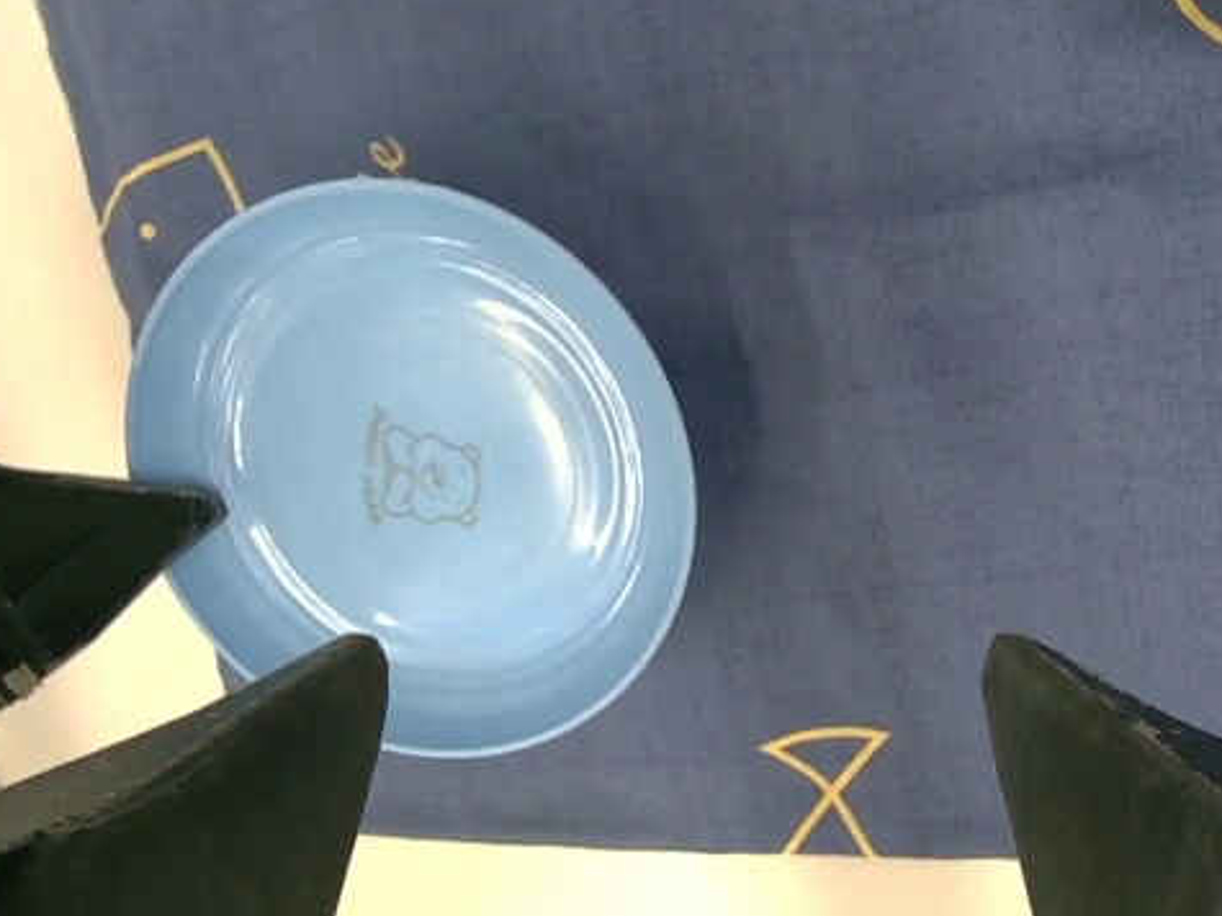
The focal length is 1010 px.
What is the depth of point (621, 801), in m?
0.42
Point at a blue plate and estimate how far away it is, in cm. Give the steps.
Position in the image: (425, 412)
Edge pixels: (146, 327), (678, 598)
Apparent span = sqrt((678 - 146)^2 + (598 - 327)^2) = 597 px
Physical span ≈ 19.8 cm
Distance from the camera = focal length * physical span / apparent span = 1010 * 19.8 / 597 = 33.5 cm
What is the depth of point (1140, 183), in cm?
29.9
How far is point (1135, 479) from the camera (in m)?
0.32
